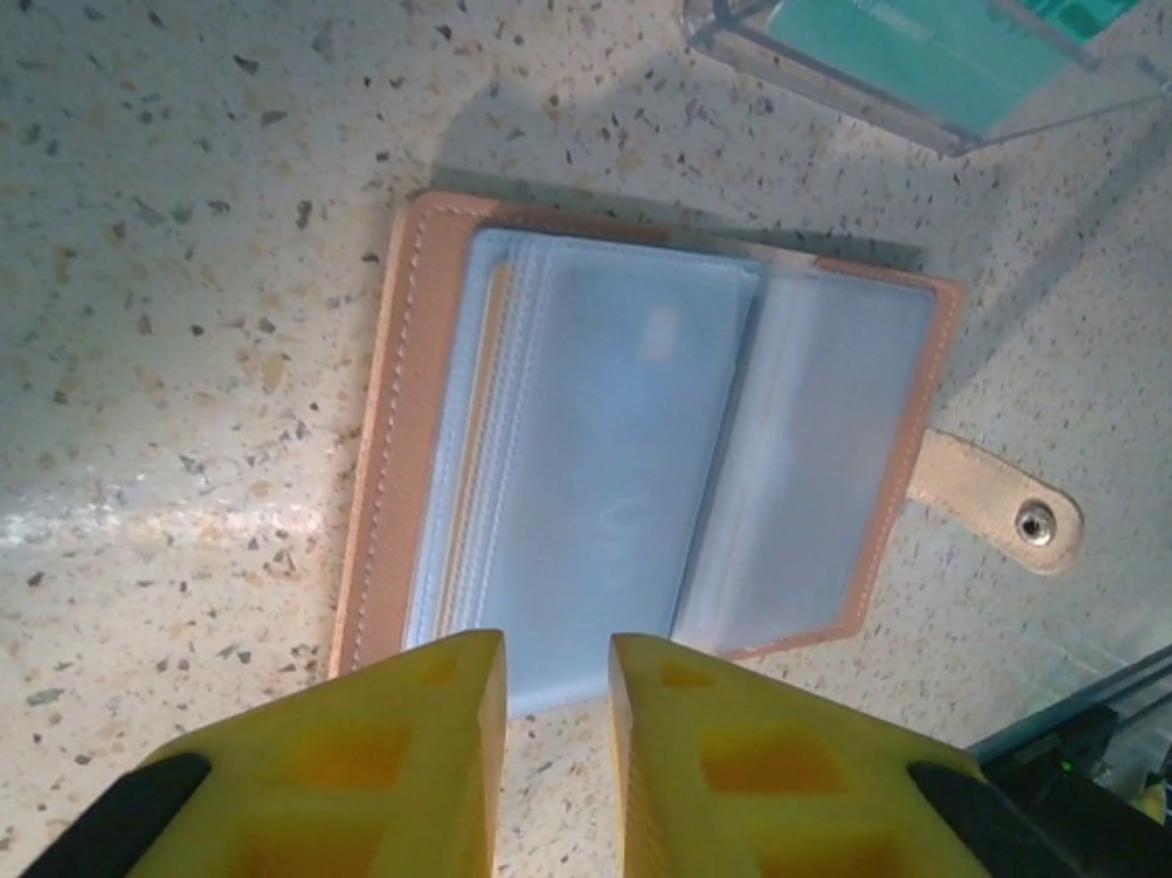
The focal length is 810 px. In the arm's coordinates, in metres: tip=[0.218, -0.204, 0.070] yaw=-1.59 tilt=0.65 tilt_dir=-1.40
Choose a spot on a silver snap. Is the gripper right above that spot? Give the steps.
Silver snap: pixel (1037, 525)
Spot straight below the gripper: (361, 491)
Error right in the image ≈ 0.156 m
Error up in the image ≈ -0.040 m
Image right, in the arm's axes = (cos(yaw), sin(yaw)) = (cos(-1.59), sin(-1.59)) = (-0.019, -1.000)
Image up, in the arm's axes = (-sin(yaw), cos(yaw)) = (1.000, -0.019)
Move = error right * image right + error up * image up = 0.156 * (-0.019, -1.000) + (-0.040) * (1.000, -0.019) = (-0.043, -0.155) m
Target = tip + move = (0.218, -0.204) + (-0.043, -0.155) = (0.175, -0.359) m
Distance to move = sqrt((-0.043)^2 + (-0.155)^2) = 0.161 m
Lined up (within 0.02 m)? 0.161 >= 0.02, so no
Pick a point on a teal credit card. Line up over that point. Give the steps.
Teal credit card: pixel (908, 23)
Spot straight below the gripper: (361, 491)
Error right in the image ≈ 0.116 m
Error up in the image ≈ 0.074 m
Image right, in the arm's axes = (cos(yaw), sin(yaw)) = (cos(-1.59), sin(-1.59)) = (-0.019, -1.000)
Image up, in the arm's axes = (-sin(yaw), cos(yaw)) = (1.000, -0.019)
Move = error right * image right + error up * image up = 0.116 * (-0.019, -1.000) + 0.074 * (1.000, -0.019) = (0.072, -0.117) m
Target = tip + move = (0.218, -0.204) + (0.072, -0.117) = (0.290, -0.321) m
Distance to move = sqrt(0.072^2 + (-0.117)^2) = 0.137 m
Lined up before moving (within 0.02 m)? 0.137 >= 0.02, so no
